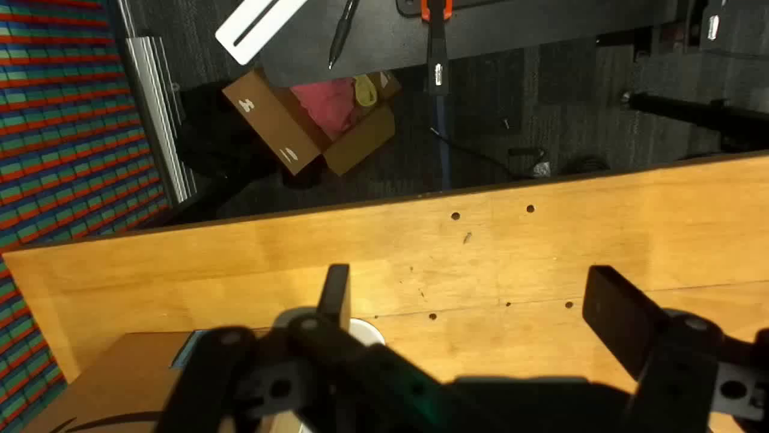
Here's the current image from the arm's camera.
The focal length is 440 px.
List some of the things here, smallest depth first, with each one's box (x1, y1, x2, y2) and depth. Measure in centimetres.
1. orange black clamp: [421, 0, 453, 95], 40.7 cm
2. black pen: [329, 0, 359, 70], 43.3 cm
3. white plastic bracket: [215, 0, 307, 65], 44.6 cm
4. brown cardboard box: [25, 333, 299, 433], 48.1 cm
5. brown cardboard box: [223, 70, 401, 175], 117.3 cm
6. pink cloth: [291, 78, 355, 140], 129.8 cm

